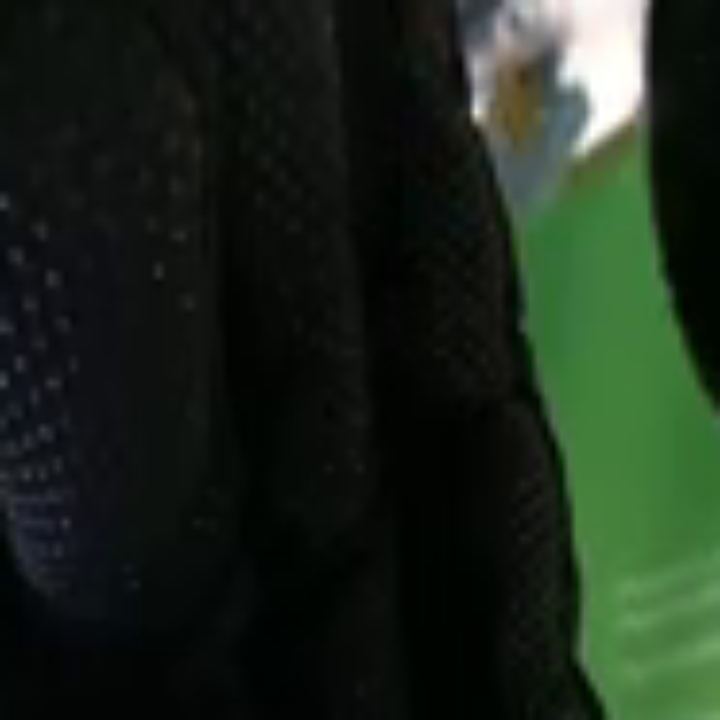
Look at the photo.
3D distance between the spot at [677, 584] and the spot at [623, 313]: 21 centimetres
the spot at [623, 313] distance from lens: 120 centimetres
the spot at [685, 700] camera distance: 113 centimetres
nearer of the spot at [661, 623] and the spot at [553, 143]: The spot at [553, 143]
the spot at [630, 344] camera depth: 119 centimetres
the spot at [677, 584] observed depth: 114 centimetres
